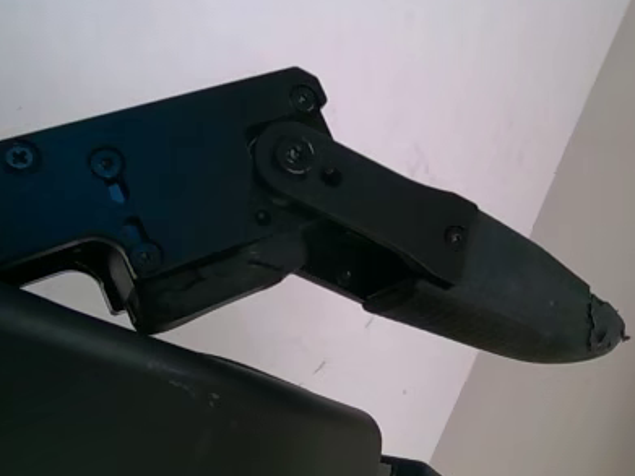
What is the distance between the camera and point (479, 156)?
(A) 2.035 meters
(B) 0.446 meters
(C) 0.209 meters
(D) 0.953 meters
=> B
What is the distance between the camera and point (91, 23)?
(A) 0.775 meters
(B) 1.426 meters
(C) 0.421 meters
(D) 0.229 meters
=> D
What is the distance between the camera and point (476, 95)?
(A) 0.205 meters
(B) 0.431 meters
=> B
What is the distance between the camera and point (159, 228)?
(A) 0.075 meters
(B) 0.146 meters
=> A
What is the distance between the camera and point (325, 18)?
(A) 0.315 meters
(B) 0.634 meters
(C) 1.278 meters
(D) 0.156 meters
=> A
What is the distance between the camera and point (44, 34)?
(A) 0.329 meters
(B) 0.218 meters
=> B
